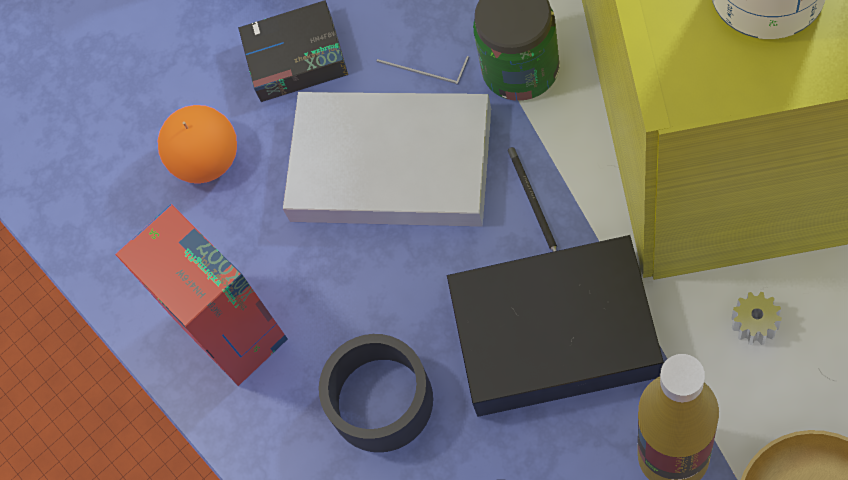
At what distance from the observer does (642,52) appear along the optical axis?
3.311ft

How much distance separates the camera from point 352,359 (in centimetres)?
122.9

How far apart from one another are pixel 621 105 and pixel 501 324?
21.4 cm

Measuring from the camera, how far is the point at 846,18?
0.998m

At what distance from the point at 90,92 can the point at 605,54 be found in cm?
52.6

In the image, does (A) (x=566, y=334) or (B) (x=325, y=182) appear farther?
(B) (x=325, y=182)

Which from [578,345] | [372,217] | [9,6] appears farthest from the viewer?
[9,6]

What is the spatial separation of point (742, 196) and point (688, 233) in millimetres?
69

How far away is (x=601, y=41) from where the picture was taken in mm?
1221

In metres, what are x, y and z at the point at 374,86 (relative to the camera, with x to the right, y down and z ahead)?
(-0.048, -0.148, 1.360)

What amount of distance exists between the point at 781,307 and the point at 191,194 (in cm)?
55.5

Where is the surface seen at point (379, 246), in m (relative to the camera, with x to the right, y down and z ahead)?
(-0.041, 0.006, 1.294)

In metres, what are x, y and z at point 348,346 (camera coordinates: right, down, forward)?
(-0.065, 0.092, 1.210)

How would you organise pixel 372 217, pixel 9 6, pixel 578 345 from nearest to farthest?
pixel 578 345
pixel 372 217
pixel 9 6

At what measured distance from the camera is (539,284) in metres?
1.214

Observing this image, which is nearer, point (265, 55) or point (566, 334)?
point (566, 334)

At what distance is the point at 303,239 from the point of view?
1308 mm

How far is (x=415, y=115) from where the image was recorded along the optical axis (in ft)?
4.285

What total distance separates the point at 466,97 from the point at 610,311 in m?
0.252

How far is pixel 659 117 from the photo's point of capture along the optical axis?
0.988m

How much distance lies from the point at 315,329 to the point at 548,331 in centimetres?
21.7

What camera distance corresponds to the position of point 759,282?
4.039 feet
